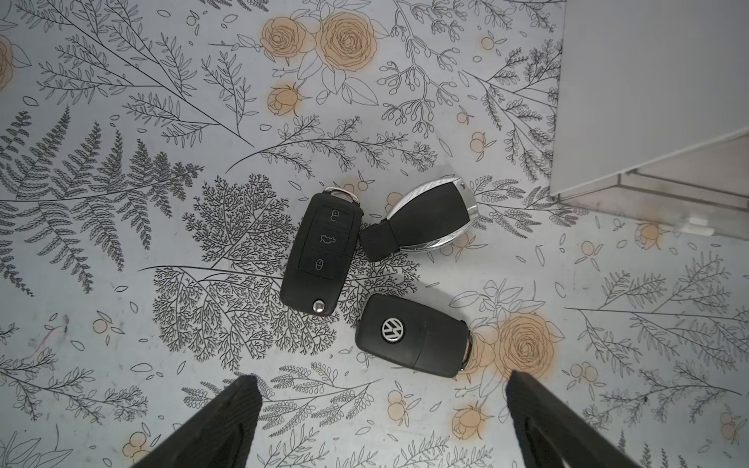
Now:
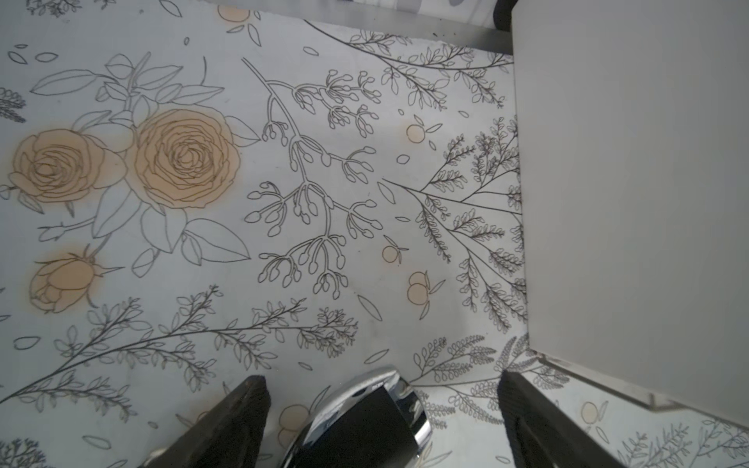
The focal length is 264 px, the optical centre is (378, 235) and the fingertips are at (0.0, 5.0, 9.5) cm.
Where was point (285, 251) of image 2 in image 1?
[398, 104]
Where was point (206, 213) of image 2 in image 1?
[356, 74]
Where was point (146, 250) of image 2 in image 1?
[323, 90]
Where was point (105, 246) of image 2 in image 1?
[303, 84]
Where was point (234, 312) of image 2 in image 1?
[367, 134]
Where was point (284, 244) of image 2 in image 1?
[398, 100]
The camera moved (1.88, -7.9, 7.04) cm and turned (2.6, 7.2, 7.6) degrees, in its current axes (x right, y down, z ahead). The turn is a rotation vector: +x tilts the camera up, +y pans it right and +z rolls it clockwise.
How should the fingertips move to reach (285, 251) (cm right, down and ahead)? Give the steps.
Same point in image 1: (398, 104)
Lens distortion: small, but non-square pixels can throw off triangulation
Depth ≈ 10.8 cm
Right of the camera = (x − centre x) × depth ÷ focal length = (285 − 378) × 10.8 ÷ 264 = -3.8 cm
Down from the camera = (y − centre y) × depth ÷ focal length = (251 − 235) × 10.8 ÷ 264 = 0.7 cm
From the fingertips = (right, down, depth) − fingertips = (-3.8, 0.7, 10.8) − (0.0, 5.0, 9.5) = (-3.8, -4.3, 1.3) cm
Between the fingers? no
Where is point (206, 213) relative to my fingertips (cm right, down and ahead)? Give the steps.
Same point in image 1: (356, 74)
Lens distortion: small, but non-square pixels can throw off triangulation
Depth ≈ 10.4 cm
Right of the camera = (x − centre x) × depth ÷ focal length = (206 − 378) × 10.4 ÷ 264 = -6.8 cm
Down from the camera = (y − centre y) × depth ÷ focal length = (213 − 235) × 10.4 ÷ 264 = -0.9 cm
From the fingertips = (right, down, depth) − fingertips = (-6.8, -0.9, 10.4) − (0.0, 5.0, 9.5) = (-6.8, -5.9, 0.9) cm
Between the fingers? no
